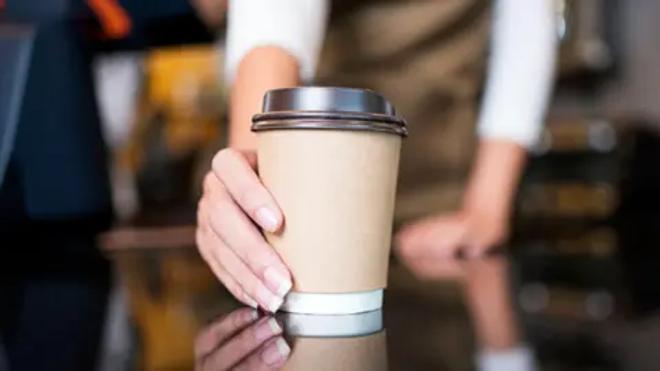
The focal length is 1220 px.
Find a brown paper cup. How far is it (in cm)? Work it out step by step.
Location: (333, 206)
Opposite edges: (322, 116), (341, 311)
Apparent span = √((341 - 322)² + (311 - 116)²) = 196 px
Actual span ≈ 11.6 cm
Depth = focal length × actual span / apparent span = 1220 × 11.6 / 196 = 72.2 cm
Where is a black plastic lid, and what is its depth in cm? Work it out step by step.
Location: (327, 110)
Opposite edges: (255, 116), (404, 121)
Apparent span = √((404 - 255)² + (121 - 116)²) = 149 px
Actual span ≈ 8.6 cm
Depth = focal length × actual span / apparent span = 1220 × 8.6 / 149 = 70.4 cm
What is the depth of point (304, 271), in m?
0.726
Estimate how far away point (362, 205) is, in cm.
72.4
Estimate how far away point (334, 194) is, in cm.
71.3
